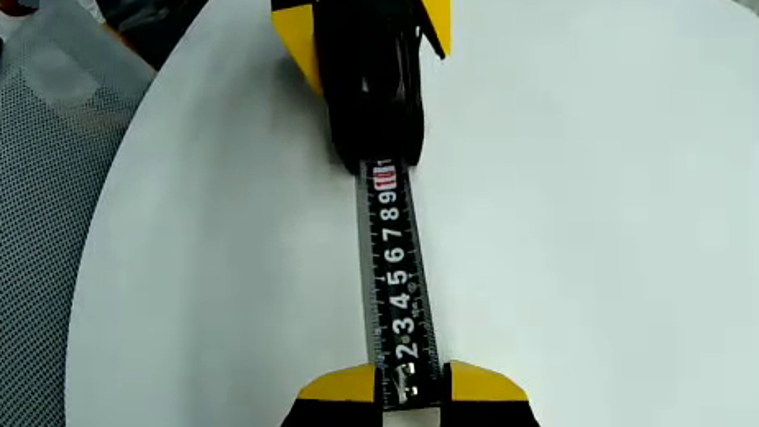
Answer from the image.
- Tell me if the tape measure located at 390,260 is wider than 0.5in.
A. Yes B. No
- A
